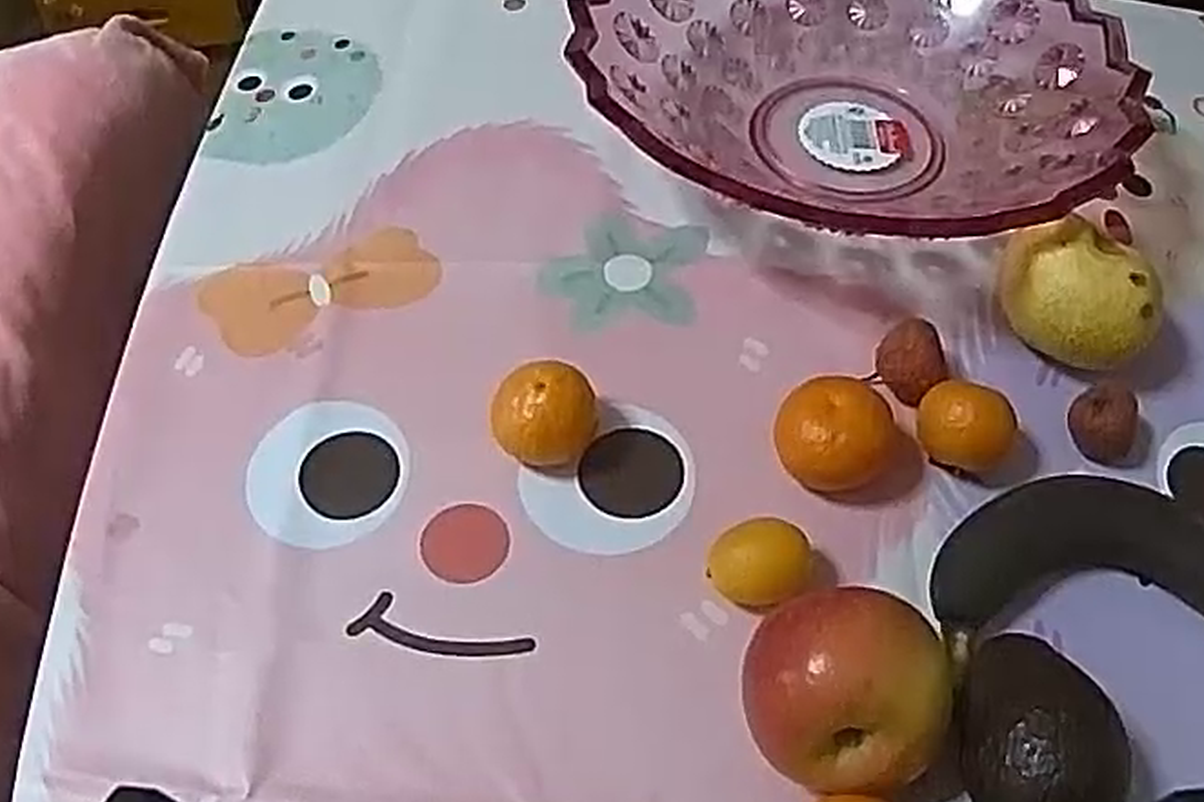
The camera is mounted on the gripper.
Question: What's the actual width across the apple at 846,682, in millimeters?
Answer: 66 millimeters, roughly.

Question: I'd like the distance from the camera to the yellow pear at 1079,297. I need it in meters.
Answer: It's about 0.425 meters away.

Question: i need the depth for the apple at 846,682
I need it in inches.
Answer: About 13.1 inches.

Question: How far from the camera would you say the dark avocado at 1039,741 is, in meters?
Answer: Roughly 0.333 meters.

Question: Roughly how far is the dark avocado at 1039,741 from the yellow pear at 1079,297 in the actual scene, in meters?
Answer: Close to 0.188 meters.

